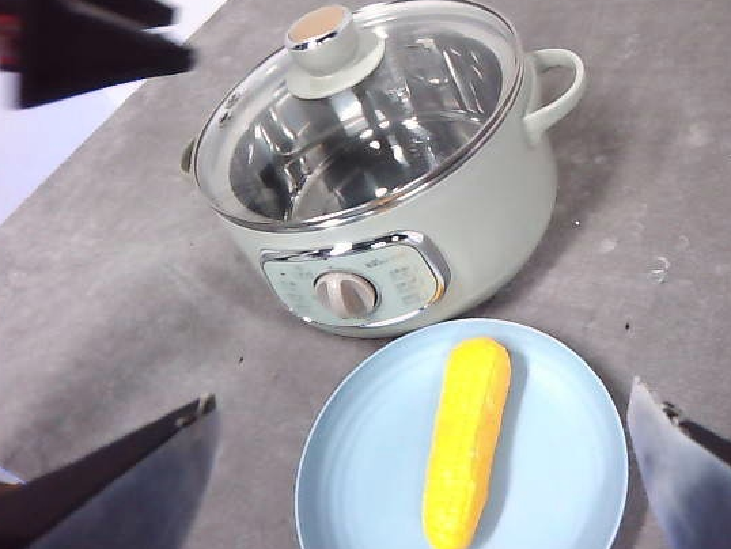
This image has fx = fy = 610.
Operator: How far does the plate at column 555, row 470 sit from the gripper fingertips? I need it in centimeters.
Robot: I estimate 24.6 centimeters.
Operator: Give me the side offset to the corn, measured from the fingertips. I need it in centimeters.
Robot: Close to 2.3 centimeters right.
Operator: Quick one: lateral offset from the jaws to the steamer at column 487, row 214? I need it in centimeters.
Robot: Probably 3.7 centimeters right.
